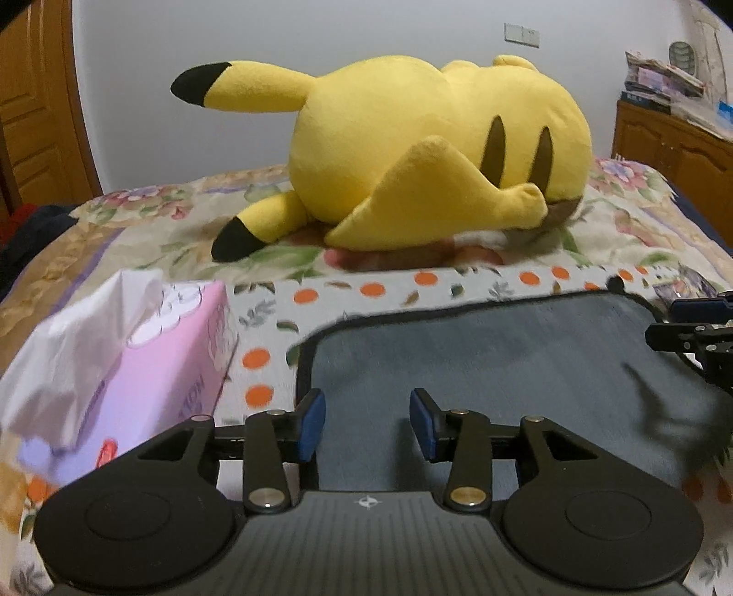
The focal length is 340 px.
**Question:** How far does the pink tissue box located at (138, 367) lie from the point of view of this shot in centimeters? A rough figure will do. Return JSON.
**Answer:** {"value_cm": 14}

**Question:** Say which is nearer to the lens: the grey towel located at (481, 367) or the big yellow plush toy located at (435, 156). Return JSON.
**Answer:** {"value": "grey towel"}

**Question:** What's the camera depth reading for the surface at (485, 57) in centimeters? A rough figure will do. Return JSON.
**Answer:** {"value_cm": 103}

**Question:** Find the real distance, not the image one, between the surface at (353, 411) and the big yellow plush toy located at (435, 156). [centimeters] A rough figure will do. Return JSON.
**Answer:** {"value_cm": 19}

**Question:** Find the depth of the surface at (617, 245). [centimeters] A rough figure will do. Return JSON.
**Answer:** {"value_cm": 38}

**Question:** Can you tell if the surface at (127, 216) is closer to the camera than the surface at (374, 476)? Return JSON.
**Answer:** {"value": false}

**Question:** i need the depth for the surface at (586, 471)
[centimeters] A rough figure will do. Return JSON.
**Answer:** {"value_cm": 6}

**Question:** Need the camera-distance difference: the surface at (130, 85) minus the surface at (353, 411). [centimeters] A rough figure will do. Return JSON.
**Answer:** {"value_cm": 74}

